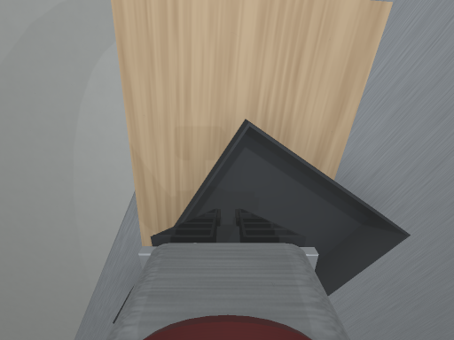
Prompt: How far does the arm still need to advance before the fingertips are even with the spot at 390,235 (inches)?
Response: 0.9 inches

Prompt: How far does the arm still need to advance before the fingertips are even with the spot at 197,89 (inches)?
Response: 2.4 inches

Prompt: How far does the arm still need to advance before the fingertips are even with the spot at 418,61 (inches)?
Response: 2.3 inches

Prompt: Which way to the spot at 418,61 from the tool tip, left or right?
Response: right

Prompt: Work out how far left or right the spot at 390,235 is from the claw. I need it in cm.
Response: 16.6 centimeters right

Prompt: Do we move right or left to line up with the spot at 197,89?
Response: left

